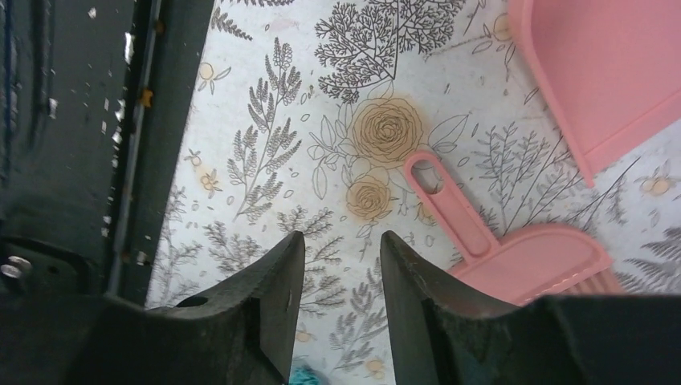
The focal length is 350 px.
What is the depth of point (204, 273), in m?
0.237
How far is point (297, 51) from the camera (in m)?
0.181
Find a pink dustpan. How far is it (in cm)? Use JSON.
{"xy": [599, 47], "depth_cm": 17.4}
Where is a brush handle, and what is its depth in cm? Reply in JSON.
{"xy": [447, 204], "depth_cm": 20.8}
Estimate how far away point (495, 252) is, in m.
0.214
